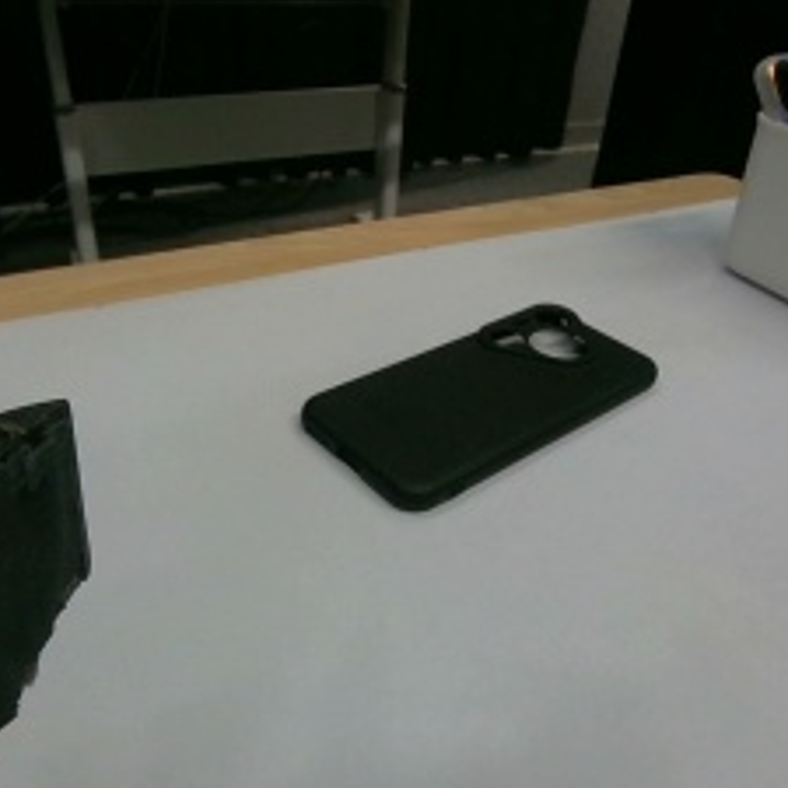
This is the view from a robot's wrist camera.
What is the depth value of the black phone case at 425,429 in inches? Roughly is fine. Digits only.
12
